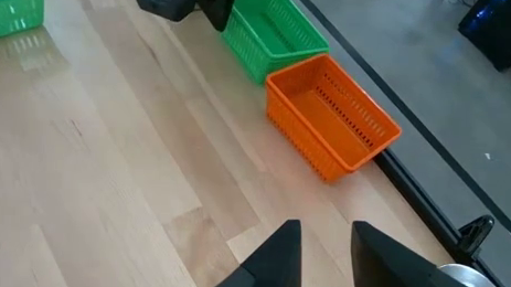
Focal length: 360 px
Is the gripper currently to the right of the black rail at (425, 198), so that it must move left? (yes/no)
No.

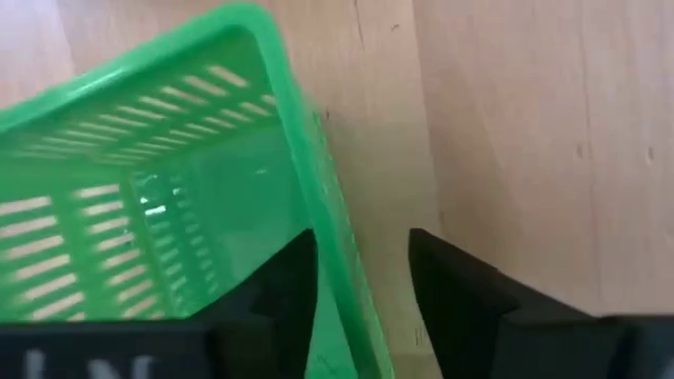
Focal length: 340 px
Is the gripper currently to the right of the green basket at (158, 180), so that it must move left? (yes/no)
Yes.

